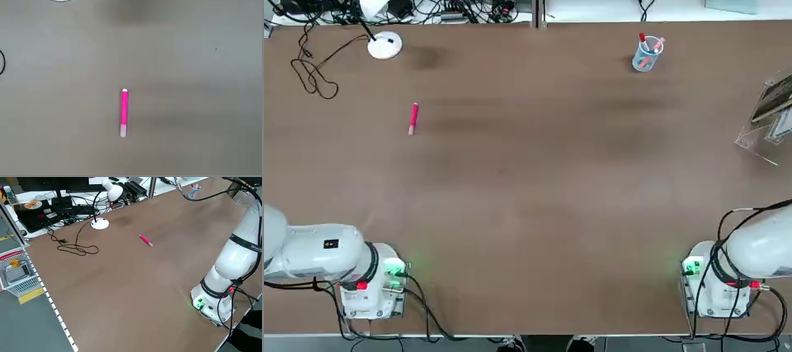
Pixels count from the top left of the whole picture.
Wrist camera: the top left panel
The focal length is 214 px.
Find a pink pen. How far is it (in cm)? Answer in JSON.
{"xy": [123, 112], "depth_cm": 58.5}
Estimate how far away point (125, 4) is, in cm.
53.6
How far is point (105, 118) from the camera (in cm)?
59.7
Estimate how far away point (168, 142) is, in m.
0.612
